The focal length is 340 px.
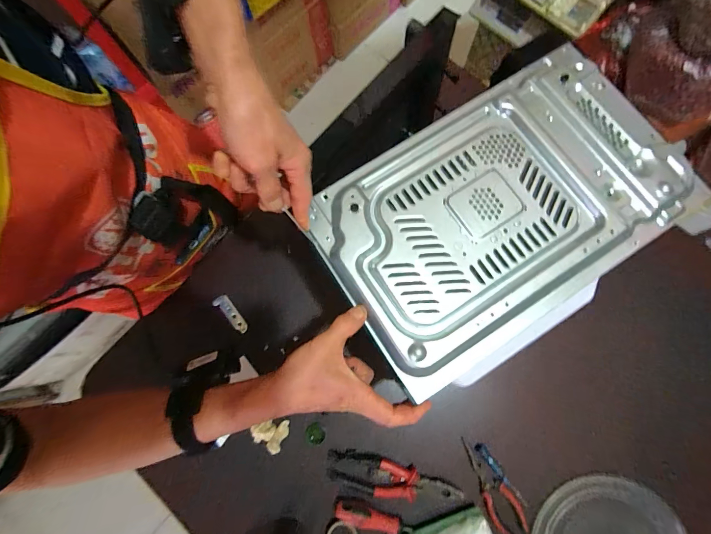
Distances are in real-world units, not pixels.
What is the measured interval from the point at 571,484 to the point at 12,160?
78.4cm

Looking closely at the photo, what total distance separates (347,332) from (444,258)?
134 millimetres

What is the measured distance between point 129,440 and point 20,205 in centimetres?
24.5

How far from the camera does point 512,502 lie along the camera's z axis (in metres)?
0.52

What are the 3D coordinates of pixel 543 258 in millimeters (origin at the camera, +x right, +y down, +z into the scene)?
(207, -9, 373)

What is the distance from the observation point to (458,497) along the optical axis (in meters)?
0.52

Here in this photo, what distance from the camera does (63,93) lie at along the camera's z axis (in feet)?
0.86

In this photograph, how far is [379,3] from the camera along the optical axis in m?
1.55

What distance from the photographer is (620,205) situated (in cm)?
39.0

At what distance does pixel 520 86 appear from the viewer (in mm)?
427

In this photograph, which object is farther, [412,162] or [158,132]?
[158,132]

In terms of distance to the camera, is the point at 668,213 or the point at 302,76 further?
the point at 302,76

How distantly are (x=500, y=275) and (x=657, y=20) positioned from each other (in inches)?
42.98

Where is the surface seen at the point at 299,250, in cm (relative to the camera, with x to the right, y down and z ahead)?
(-10.4, -3.1, 62.6)

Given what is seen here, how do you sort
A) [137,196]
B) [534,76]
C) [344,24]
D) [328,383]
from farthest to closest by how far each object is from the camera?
[344,24]
[534,76]
[137,196]
[328,383]

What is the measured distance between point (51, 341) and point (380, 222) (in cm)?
123.8

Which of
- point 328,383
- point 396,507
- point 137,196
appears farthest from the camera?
point 396,507

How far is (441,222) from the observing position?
1.254 feet

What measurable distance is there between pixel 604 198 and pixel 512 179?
0.11 metres

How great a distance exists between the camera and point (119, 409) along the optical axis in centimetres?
35.8

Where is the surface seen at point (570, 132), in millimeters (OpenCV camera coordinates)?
(262, -163, 412)

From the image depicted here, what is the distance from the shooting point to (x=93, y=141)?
295 mm
